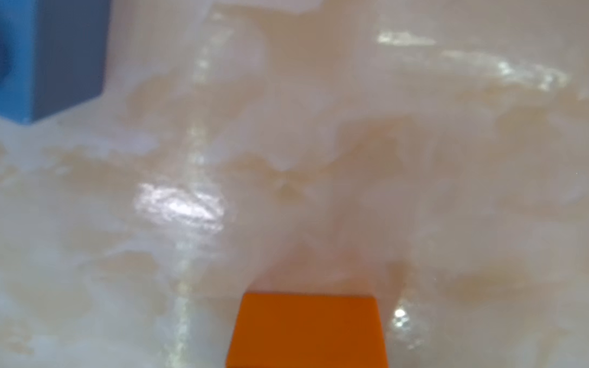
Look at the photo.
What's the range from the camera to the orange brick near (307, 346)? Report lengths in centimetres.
7.4 cm
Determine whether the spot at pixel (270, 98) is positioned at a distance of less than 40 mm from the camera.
no
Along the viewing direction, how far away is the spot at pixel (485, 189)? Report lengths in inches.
3.0 in
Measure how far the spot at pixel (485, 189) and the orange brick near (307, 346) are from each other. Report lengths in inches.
1.9 in
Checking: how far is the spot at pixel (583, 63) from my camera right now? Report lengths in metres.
0.065 m
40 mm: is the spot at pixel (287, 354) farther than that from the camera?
yes
